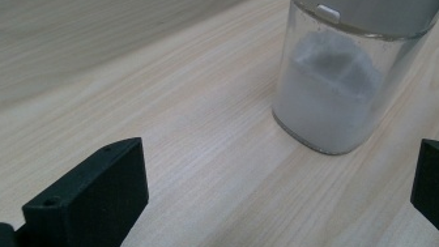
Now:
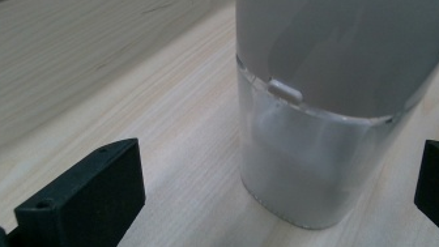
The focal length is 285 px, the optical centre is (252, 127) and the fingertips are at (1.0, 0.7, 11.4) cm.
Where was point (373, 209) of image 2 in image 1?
[377, 149]
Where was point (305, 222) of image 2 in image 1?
[323, 147]
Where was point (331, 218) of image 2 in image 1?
[347, 144]
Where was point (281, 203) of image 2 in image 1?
[306, 128]
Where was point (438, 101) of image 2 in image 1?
out of view
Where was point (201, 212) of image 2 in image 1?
[234, 135]
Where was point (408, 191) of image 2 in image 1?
[408, 143]
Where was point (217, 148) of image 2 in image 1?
[254, 91]
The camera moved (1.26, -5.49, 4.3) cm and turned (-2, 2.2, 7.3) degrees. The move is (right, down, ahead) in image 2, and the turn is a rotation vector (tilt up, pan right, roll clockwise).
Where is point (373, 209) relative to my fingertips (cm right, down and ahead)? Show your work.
Match in image 1: (377, 149)
Lens distortion: small
Corrected for the turn = (377, 149) rotated by (2, -2.2, -7.3) degrees = (365, 124)
Shift in y = 124 - 209 = -85 px
Pixels from centre = 124 - 127 = -3 px
Depth = (focal length * move down - pixels from centre * move ahead) / shift = (285 * (-5.49) - (-3) * 4.3) / (-85) = (-1564.65 - (-12.9)) / (-85) = -1551.75 / (-85) = 18.3 cm
Right of the camera = (x - centre x) * depth / focal length = (373 - 252) * 18.3 / 285 = 7.8 cm
Down from the camera = (y - centre y) * depth / focal length = (209 - 127) * 18.3 / 285 = 5.3 cm
Offset = (right, down, depth) - fingertips = (7.8, 5.3, 18.3) - (1.0, 0.7, 11.4) = (6.8, 4.6, 6.9) cm
Between the fingers? no
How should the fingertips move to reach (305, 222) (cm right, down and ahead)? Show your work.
Match in image 1: (323, 147)
Lens distortion: small
Corrected for the turn = (323, 147) rotated by (2, -2.2, -7.3) degrees = (313, 129)
Shift in y = 129 - 222 = -93 px
Pixels from centre = 129 - 127 = 2 px
Depth = (focal length * move down - pixels from centre * move ahead) / shift = (285 * (-5.49) - 2 * 4.3) / (-93) = (-1564.65 - 8.6) / (-93) = -1573.25 / (-93) = 16.9 cm
Right of the camera = (x - centre x) * depth / focal length = (305 - 252) * 16.9 / 285 = 3.1 cm
Down from the camera = (y - centre y) * depth / focal length = (222 - 127) * 16.9 / 285 = 5.6 cm
Offset = (right, down, depth) - fingertips = (3.1, 5.6, 16.9) - (1.0, 0.7, 11.4) = (2.1, 4.9, 5.5) cm
Between the fingers? no
